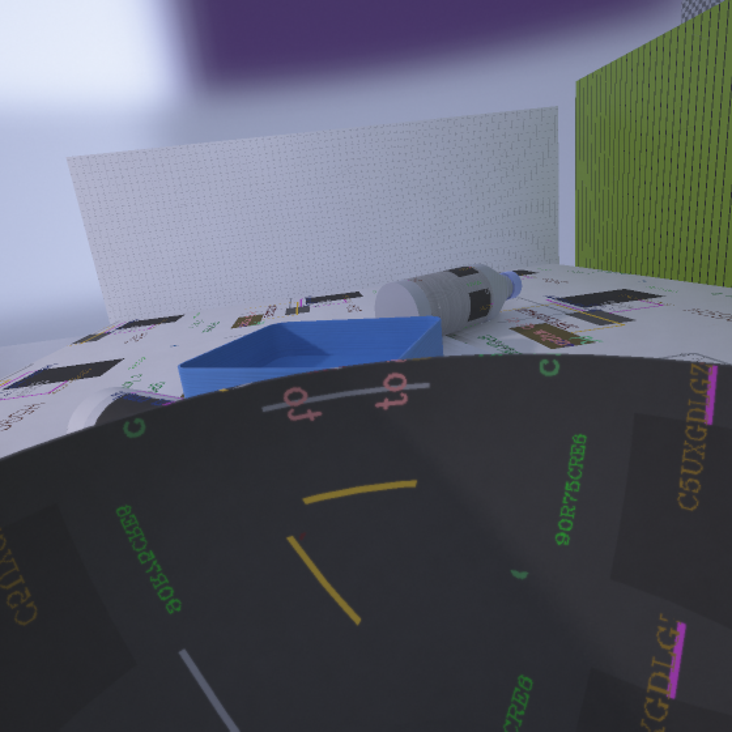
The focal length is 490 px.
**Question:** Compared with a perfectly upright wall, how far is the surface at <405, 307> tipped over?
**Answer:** 0°

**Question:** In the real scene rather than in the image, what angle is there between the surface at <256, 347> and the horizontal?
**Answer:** 90°

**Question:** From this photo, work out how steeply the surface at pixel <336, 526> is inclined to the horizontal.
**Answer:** 50°

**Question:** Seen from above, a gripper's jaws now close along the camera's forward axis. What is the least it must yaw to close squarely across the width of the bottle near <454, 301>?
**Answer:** 38°

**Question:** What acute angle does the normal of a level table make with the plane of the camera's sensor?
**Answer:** 16°

